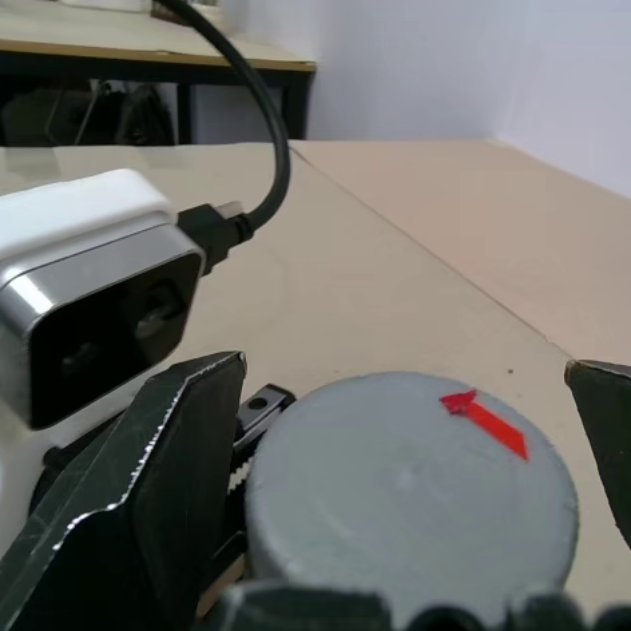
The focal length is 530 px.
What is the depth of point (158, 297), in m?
0.12
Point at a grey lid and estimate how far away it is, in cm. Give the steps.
Position in the image: (381, 493)
Edges: (247, 500), (575, 500)
Apparent span = 575 - 247 = 328 px
Real span ~ 4.8 cm
Depth = focal length * real span / apparent span = 530 * 4.8 / 328 = 7.8 cm
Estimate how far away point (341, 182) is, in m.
0.57
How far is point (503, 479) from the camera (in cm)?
8.0
